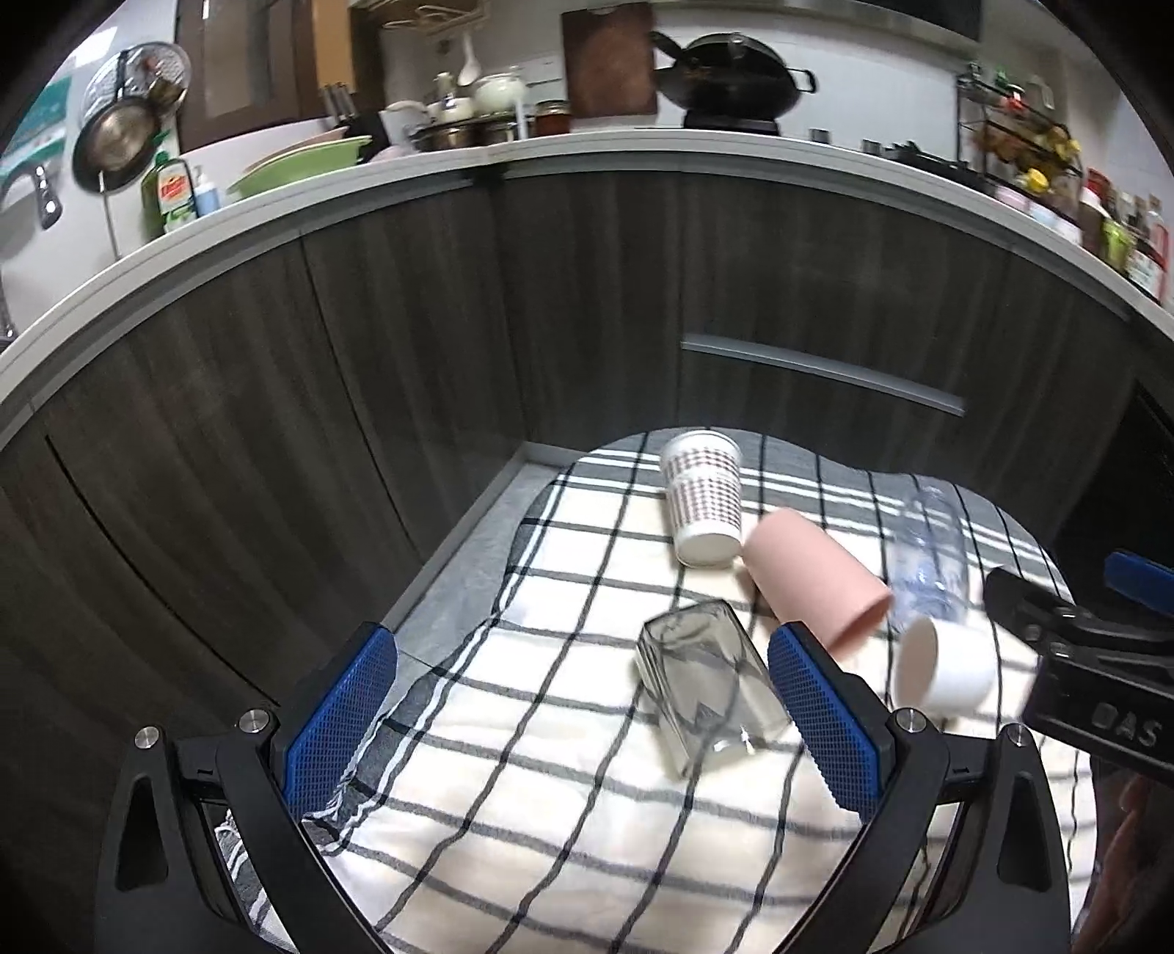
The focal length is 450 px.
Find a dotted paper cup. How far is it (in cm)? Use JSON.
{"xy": [701, 496], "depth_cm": 33.5}
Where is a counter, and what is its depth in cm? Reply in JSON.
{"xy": [514, 155], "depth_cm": 66.0}
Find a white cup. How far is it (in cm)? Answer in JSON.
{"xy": [946, 665], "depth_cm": 19.7}
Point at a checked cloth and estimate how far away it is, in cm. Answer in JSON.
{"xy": [558, 830], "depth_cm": 21.2}
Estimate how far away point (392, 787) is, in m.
0.23
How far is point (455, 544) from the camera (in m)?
1.00
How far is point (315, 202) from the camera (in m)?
0.42
